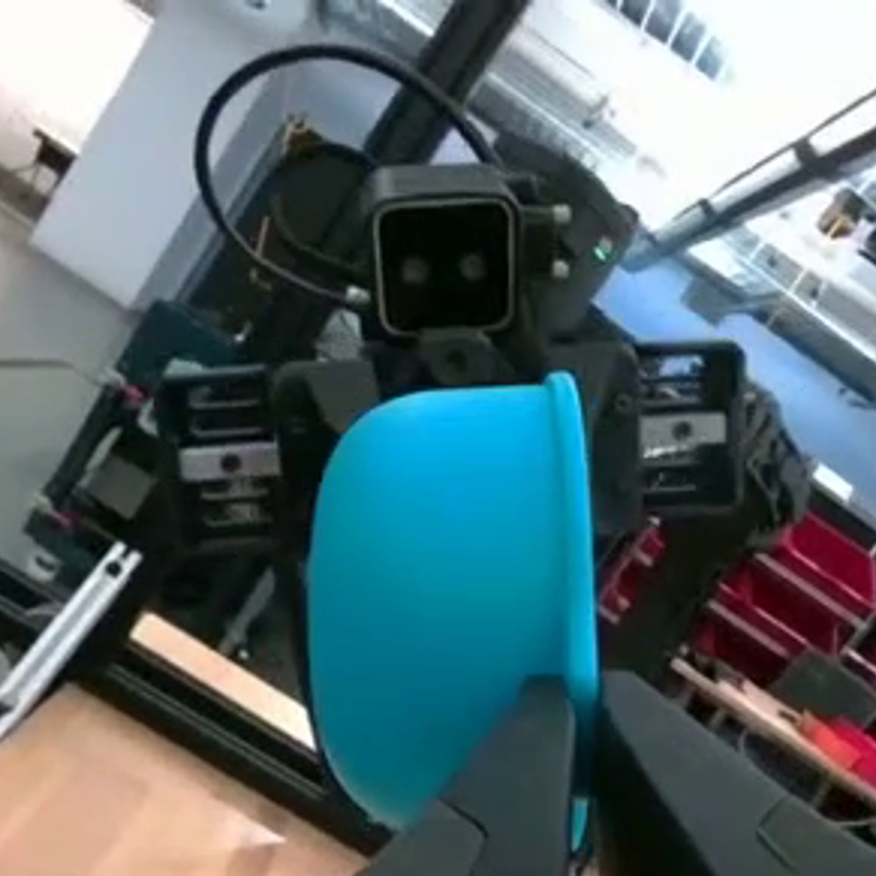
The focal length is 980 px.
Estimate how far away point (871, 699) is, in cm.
381.8
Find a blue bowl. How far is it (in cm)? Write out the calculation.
Location: (450, 567)
Opposite edges: (309, 609), (595, 594)
Span in the image = √((595 - 309)² + (609 - 594)²) = 286 px
Actual span ≈ 3.4 cm
Depth = focal length × actual span / span in the image = 980 × 3.4 / 286 = 11.7 cm
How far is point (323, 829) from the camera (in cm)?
71.1
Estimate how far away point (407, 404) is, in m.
0.124
